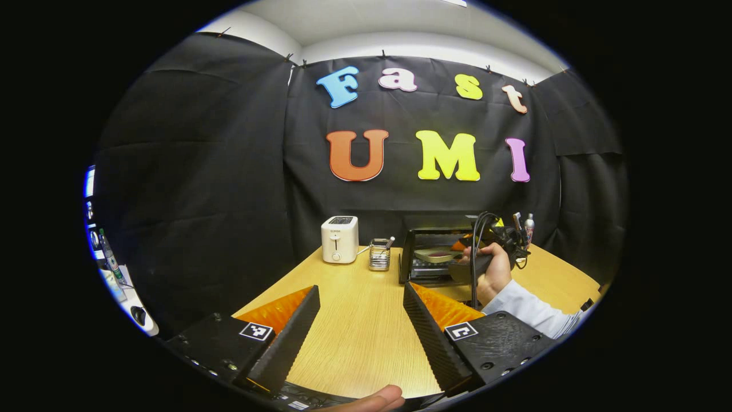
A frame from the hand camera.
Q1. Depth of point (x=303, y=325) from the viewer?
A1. Approximately 9.4 cm.

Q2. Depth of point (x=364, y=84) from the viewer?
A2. Approximately 79.9 cm.

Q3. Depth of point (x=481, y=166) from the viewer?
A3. Approximately 75.7 cm.

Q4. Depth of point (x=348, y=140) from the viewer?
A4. Approximately 83.8 cm.

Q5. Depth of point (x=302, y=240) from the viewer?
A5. Approximately 92.7 cm.

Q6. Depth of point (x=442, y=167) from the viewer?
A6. Approximately 79.4 cm.

